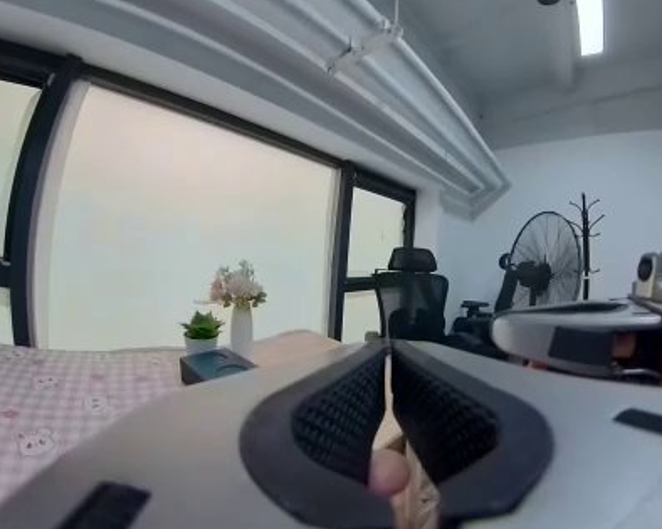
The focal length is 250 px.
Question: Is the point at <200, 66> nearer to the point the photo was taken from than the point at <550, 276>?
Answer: Yes

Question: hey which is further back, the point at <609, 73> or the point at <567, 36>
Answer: point at <609, 73>

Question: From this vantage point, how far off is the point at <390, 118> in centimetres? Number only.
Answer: 145

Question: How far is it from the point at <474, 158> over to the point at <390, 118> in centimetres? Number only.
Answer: 100

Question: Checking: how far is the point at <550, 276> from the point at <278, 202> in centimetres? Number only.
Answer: 174

